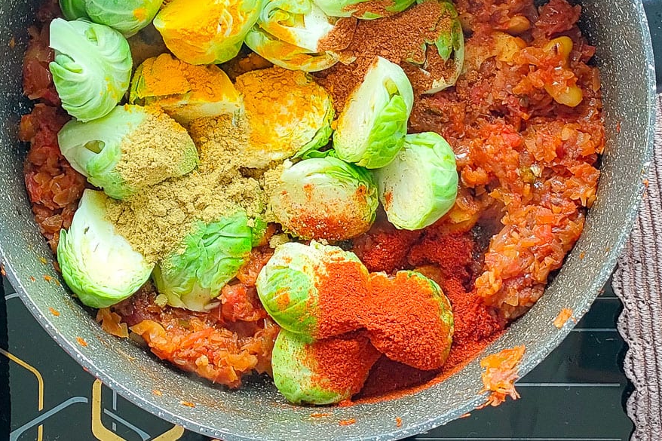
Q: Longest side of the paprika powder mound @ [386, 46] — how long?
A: 1.8 inches.
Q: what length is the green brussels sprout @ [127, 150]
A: 1.6 inches.
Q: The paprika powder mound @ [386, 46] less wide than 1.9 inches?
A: Yes.
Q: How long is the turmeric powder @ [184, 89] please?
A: 1.4 inches.
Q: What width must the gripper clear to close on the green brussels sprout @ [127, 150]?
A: 1.1 inches.
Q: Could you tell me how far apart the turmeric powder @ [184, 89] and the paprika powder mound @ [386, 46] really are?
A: 2.6 inches.
